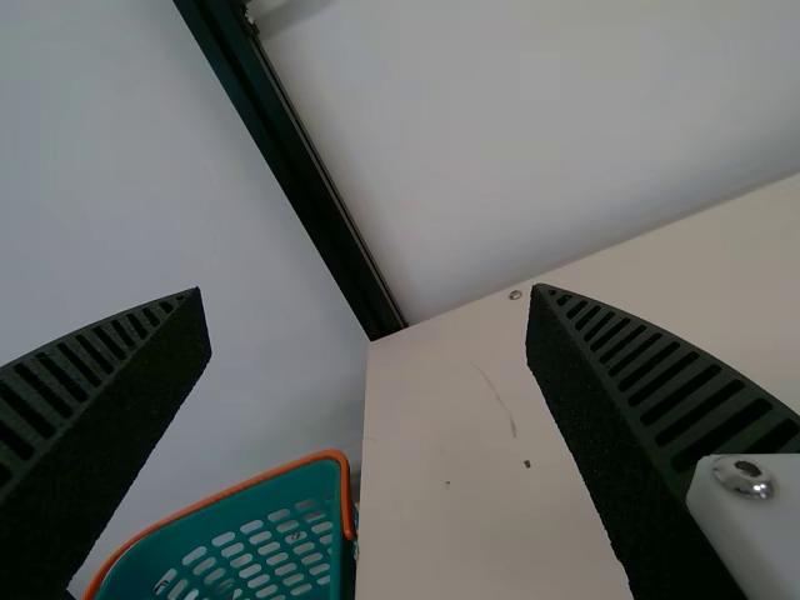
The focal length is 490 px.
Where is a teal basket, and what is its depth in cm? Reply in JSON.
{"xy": [270, 540], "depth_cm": 53.8}
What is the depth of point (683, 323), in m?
0.384
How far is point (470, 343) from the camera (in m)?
0.477
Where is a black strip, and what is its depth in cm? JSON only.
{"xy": [218, 24], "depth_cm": 41.3}
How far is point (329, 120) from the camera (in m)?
0.484
